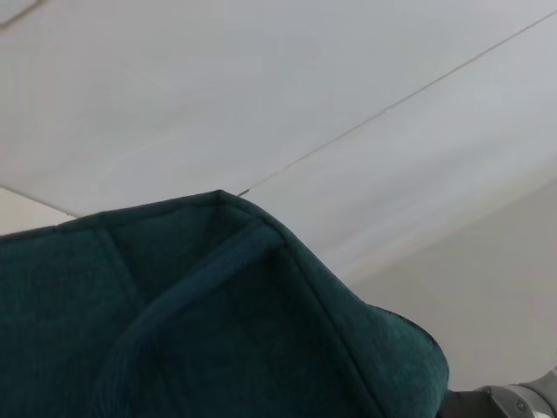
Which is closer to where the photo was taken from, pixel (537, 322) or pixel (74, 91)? Pixel (74, 91).
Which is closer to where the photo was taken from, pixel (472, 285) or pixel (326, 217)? Pixel (326, 217).
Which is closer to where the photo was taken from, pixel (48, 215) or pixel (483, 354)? Pixel (48, 215).
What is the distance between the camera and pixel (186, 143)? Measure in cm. 50.1 cm.
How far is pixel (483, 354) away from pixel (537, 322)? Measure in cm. 17.5 cm.
